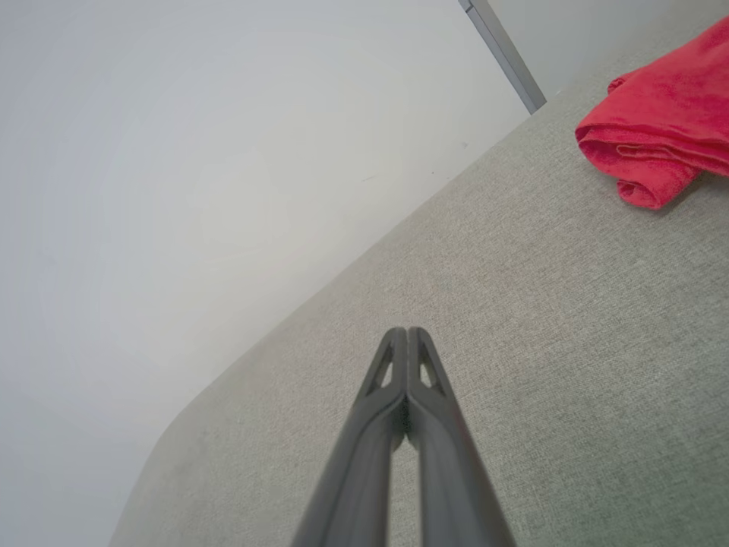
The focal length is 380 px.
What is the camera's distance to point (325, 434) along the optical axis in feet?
0.90

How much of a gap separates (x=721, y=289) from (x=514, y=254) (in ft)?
0.37

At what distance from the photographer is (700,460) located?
11.3 centimetres

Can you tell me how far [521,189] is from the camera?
10.82 inches

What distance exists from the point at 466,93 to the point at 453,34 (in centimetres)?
7.7

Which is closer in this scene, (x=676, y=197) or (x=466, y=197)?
(x=676, y=197)

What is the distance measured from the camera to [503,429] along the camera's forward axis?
0.17 meters

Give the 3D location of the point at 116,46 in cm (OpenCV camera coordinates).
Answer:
(-31.2, -28.6, 48.7)

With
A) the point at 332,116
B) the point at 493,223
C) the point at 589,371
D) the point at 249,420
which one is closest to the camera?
the point at 589,371

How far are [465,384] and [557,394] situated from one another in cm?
5.2

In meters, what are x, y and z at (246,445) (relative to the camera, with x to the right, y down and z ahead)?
(-0.108, 0.159, 0.355)

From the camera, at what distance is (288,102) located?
54.5 cm

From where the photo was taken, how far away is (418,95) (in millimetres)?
529

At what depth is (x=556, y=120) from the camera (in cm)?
31.1

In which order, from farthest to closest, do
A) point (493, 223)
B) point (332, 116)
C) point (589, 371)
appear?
1. point (332, 116)
2. point (493, 223)
3. point (589, 371)

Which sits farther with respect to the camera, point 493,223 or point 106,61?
point 106,61

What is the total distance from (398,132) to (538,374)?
466 millimetres

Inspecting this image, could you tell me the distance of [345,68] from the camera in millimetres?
517

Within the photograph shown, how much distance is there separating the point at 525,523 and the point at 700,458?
0.07m

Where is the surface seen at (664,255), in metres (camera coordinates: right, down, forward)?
(0.142, -0.008, 0.161)

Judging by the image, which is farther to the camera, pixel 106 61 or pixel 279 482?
pixel 106 61

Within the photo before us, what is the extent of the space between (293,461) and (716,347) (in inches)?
10.52

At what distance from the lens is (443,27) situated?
480mm
